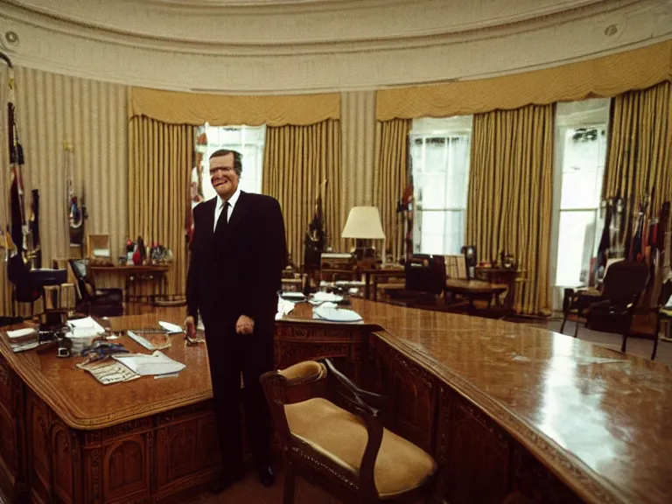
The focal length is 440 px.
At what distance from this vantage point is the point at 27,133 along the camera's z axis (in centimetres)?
625

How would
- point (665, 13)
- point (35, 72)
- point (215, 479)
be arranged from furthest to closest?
point (35, 72) > point (665, 13) > point (215, 479)

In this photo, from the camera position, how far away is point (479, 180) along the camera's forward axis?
6.40 m

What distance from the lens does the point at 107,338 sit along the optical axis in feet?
8.48

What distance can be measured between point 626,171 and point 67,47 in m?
7.81

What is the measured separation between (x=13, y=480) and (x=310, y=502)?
1421mm

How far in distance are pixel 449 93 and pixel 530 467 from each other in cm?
614

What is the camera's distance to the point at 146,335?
2.79 metres

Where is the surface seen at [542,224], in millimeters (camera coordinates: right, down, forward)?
(2822, -377, 6062)

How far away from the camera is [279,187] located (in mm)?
7160

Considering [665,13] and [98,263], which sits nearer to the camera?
[665,13]

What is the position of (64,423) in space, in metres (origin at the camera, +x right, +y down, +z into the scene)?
(-1.00, 0.63, 1.62)

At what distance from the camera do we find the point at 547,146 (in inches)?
235

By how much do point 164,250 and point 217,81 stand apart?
2850 millimetres

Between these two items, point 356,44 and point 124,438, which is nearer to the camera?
point 124,438

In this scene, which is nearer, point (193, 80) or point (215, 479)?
point (215, 479)

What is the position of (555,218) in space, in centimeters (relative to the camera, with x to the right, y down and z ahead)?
(304, -47, 615)

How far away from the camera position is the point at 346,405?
7.57 feet

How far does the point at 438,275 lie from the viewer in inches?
180

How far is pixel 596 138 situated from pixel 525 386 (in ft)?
18.6

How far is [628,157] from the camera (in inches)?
212

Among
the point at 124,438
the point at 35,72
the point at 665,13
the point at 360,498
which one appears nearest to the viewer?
the point at 360,498

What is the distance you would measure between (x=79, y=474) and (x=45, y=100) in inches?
255
